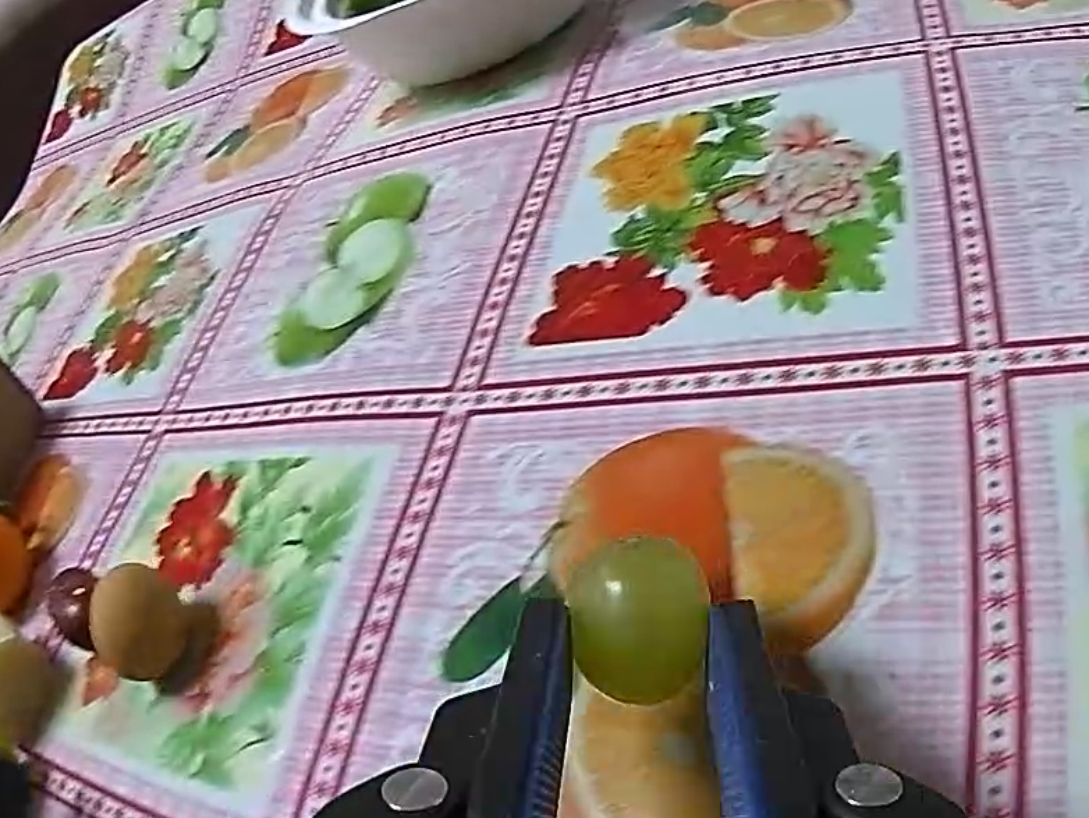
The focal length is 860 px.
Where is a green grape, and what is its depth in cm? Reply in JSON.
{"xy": [635, 598], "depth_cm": 11.4}
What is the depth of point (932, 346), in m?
0.170
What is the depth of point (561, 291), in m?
0.221
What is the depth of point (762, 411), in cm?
17.4
